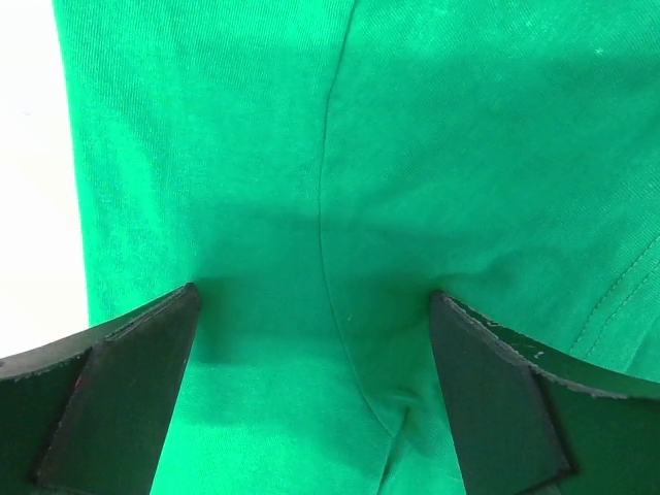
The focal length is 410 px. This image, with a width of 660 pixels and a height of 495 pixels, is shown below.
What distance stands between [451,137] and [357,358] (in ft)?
0.286

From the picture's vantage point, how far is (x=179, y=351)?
0.132 m

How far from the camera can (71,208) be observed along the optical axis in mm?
153

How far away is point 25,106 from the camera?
0.145m

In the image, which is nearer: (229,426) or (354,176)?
(354,176)

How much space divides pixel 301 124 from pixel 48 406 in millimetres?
99

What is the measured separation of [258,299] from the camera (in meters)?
0.151

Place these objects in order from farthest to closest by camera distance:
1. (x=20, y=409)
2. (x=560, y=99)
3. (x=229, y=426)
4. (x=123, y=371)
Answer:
(x=229, y=426) > (x=560, y=99) > (x=123, y=371) > (x=20, y=409)

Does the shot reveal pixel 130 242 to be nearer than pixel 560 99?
No

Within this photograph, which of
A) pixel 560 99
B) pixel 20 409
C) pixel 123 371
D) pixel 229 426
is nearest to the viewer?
pixel 20 409

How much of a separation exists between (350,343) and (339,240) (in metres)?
0.041

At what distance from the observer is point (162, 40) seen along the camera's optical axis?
0.122 metres

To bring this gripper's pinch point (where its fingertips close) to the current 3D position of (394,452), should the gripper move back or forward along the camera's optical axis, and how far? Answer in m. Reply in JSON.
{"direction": "forward", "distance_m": 0.020}

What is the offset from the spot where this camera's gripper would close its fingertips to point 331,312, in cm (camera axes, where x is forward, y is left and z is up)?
(0.1, -0.7, -0.6)

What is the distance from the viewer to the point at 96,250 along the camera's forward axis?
0.149m

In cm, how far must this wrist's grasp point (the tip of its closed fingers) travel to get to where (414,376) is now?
5.2

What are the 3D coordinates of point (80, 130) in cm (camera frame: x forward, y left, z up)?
(13.5, 8.4, 4.1)

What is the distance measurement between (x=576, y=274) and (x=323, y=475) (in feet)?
0.431

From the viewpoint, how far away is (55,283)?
0.161m

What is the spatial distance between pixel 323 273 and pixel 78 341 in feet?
0.258

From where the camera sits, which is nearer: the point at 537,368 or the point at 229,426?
the point at 537,368

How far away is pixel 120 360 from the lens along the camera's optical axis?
0.311 feet

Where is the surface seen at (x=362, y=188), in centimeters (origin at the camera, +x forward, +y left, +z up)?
(13.4, -1.1, 2.0)

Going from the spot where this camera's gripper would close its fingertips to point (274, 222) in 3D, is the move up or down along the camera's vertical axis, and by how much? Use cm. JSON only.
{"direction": "up", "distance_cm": 2.7}

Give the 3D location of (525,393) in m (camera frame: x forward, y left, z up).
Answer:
(0.076, -0.037, -0.027)

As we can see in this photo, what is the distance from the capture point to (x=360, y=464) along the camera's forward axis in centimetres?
17.1
